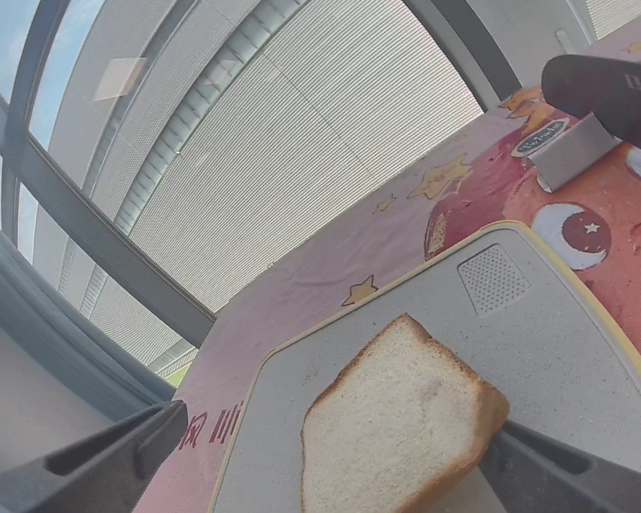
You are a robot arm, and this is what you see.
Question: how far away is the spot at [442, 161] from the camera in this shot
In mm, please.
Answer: 339mm

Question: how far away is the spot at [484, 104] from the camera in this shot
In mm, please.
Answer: 601mm

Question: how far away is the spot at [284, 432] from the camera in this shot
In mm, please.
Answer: 170mm

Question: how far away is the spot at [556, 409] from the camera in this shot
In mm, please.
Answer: 75mm

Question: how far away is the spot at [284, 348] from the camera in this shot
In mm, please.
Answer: 267mm

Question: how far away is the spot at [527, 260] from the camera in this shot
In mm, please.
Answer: 135mm

